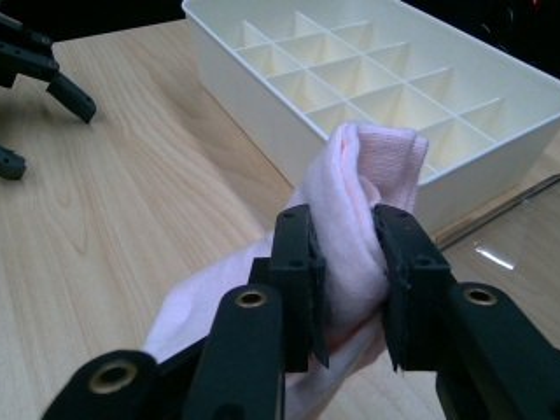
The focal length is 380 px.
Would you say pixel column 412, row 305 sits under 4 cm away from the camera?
no

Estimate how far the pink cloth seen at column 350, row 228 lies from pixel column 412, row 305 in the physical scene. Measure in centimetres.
2.1 cm

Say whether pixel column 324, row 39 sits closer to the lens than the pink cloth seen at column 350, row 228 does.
no

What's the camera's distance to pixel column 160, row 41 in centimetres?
46.6 cm

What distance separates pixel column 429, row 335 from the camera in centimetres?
7.0 cm

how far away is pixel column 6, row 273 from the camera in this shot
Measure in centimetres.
24.3 cm

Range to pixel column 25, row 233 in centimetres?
26.4 cm

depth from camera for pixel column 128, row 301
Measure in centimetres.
23.0 cm

